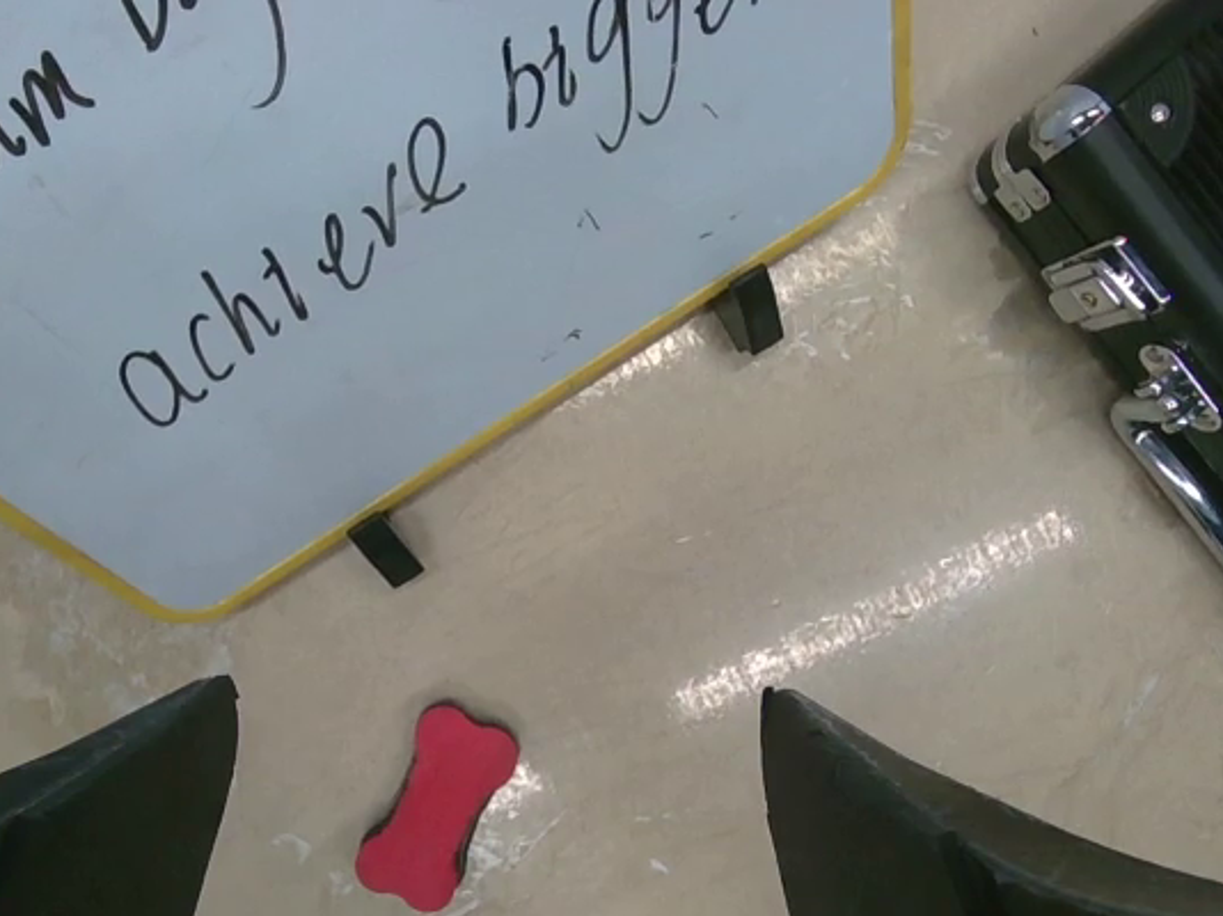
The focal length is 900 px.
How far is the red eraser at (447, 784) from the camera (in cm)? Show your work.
Physical size ≈ 7.0 cm
Edges: (395, 896), (478, 720)
Size in the image = sqrt((478 - 395)^2 + (896 - 720)^2) = 195 px
Distance = focal length * physical size / size in the image = 900 * 7.0 / 195 = 32.3 cm
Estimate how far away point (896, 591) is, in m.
0.333
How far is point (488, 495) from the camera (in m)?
0.328
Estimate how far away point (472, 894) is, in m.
0.337
